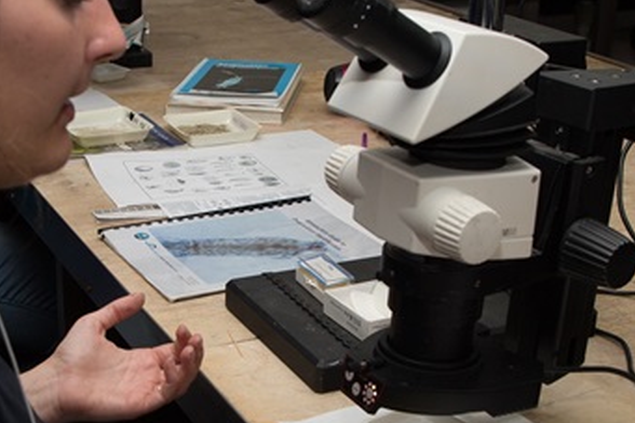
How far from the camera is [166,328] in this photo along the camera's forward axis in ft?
3.61

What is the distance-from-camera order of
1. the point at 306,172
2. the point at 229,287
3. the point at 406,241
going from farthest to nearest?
the point at 306,172 > the point at 229,287 > the point at 406,241

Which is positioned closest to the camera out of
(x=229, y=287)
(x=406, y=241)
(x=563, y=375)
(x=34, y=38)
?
(x=34, y=38)

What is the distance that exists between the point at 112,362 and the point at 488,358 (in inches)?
15.3

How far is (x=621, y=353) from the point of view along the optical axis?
109 centimetres

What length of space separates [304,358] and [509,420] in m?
0.19

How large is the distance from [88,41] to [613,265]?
0.41 metres

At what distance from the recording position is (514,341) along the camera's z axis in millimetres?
932

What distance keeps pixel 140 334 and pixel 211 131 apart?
2.06ft

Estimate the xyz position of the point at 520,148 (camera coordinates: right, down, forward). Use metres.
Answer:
(0.15, -0.05, 0.81)

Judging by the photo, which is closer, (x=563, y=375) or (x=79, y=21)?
(x=79, y=21)

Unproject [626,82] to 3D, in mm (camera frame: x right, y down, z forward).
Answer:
(240, -99, 865)

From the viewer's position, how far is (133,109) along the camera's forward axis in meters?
1.82

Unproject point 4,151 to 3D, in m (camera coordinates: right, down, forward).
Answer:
(-0.20, -0.04, 0.70)

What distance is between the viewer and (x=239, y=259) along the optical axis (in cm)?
126

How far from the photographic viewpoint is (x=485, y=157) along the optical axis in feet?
2.58

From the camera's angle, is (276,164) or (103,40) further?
(276,164)

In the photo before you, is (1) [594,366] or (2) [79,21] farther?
(1) [594,366]

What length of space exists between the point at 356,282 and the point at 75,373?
0.98 ft

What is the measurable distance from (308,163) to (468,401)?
0.82m

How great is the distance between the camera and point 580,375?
3.45 feet

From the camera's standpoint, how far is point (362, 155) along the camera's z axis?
83cm

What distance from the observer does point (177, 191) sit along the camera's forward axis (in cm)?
146
